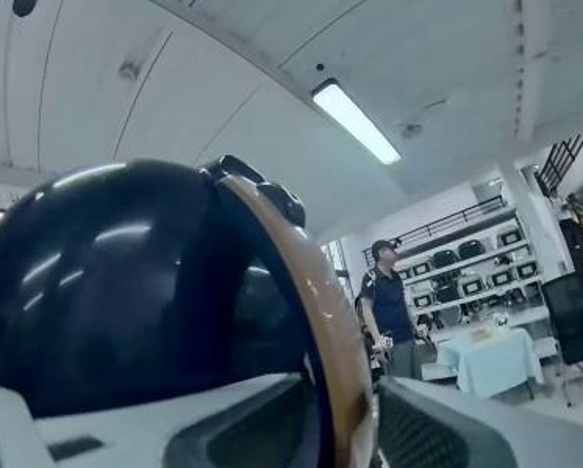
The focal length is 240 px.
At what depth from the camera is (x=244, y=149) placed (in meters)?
2.270

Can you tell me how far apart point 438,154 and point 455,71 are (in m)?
1.222

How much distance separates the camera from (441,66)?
152.3 centimetres

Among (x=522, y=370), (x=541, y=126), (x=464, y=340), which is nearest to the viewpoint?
(x=522, y=370)

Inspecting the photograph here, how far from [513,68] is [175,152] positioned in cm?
322.1

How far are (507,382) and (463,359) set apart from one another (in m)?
0.462

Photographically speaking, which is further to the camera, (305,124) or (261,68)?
(305,124)

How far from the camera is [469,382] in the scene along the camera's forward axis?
1.222m

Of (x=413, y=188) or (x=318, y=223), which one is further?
(x=318, y=223)

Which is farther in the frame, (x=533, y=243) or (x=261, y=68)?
(x=533, y=243)

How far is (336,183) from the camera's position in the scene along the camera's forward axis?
2984mm

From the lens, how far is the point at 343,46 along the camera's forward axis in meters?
1.435

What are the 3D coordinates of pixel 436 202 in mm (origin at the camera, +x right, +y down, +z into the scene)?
(4735, -1155, 6867)

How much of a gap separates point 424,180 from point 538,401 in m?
3.085

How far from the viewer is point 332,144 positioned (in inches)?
92.73

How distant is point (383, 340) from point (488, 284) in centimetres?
170.1

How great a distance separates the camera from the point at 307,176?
2.774 m

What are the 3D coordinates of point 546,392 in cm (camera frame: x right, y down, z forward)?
(204.6, 128.3, 96.5)

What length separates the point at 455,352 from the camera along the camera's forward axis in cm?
148.2

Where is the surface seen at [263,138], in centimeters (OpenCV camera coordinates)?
(-27.6, -88.1, 218.5)

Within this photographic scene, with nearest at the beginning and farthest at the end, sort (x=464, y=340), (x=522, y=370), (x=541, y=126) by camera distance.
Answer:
(x=522, y=370) → (x=464, y=340) → (x=541, y=126)

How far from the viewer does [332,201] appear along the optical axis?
336.8cm

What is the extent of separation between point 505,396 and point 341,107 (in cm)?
278.8
